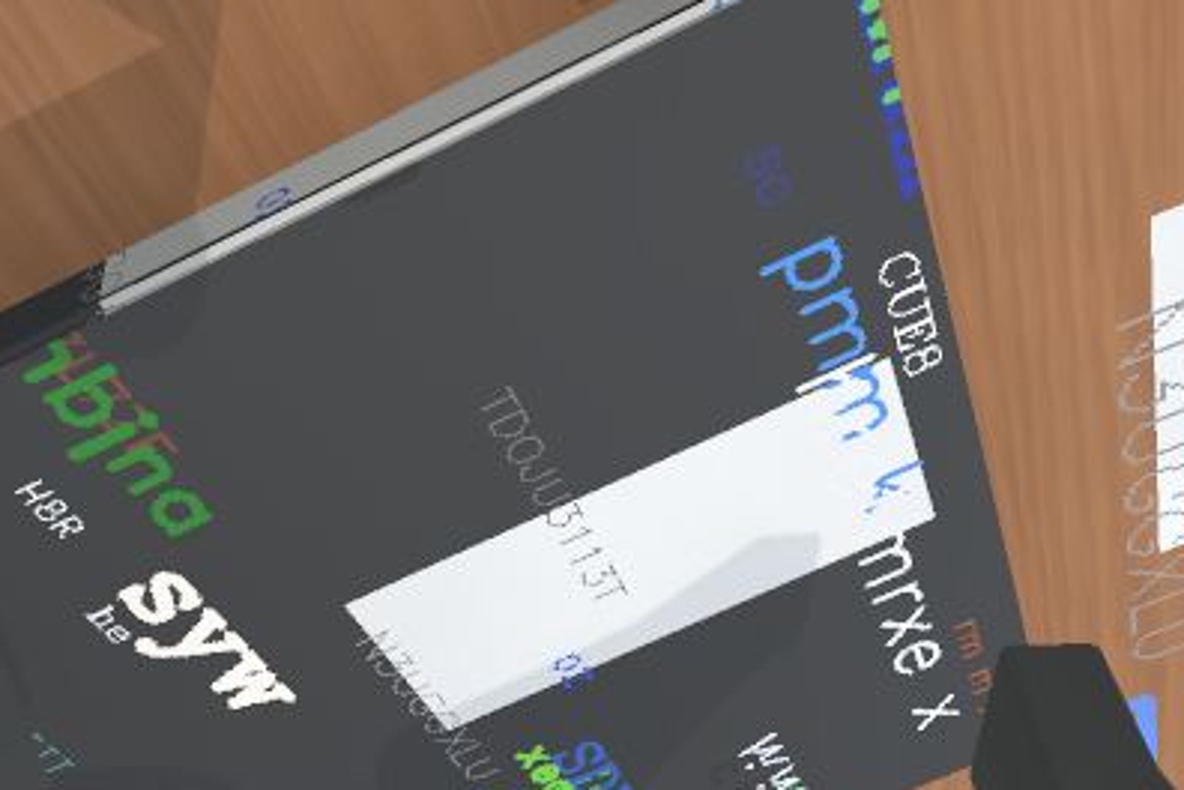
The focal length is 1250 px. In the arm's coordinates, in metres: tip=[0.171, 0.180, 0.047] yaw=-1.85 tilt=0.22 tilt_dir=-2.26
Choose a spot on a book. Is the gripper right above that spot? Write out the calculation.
Book: at (390, 546)
Going straight down, the gripper lands at: (468, 523)
Error right in the picture ~ -0.009 m
Error up in the picture ~ -0.002 m
Picture right, in the arm's axes = (cos(yaw), sin(yaw)) = (cos(-1.85), sin(-1.85)) = (-0.276, -0.961)
Picture up, in the arm's axes = (-sin(yaw), cos(yaw)) = (0.961, -0.276)
Move = error right * picture right + error up * picture up = -0.009 * (-0.276, -0.961) + (-0.002) * (0.961, -0.276) = (0.001, 0.009) m
Target = tip + move = (0.171, 0.180) + (0.001, 0.009) = (0.172, 0.189) m
Length of the move = sqrt(0.001**2 + 0.009**2) = 0.009 m
Lined up (within 0.02 m)? 0.009 < 0.02, so yes
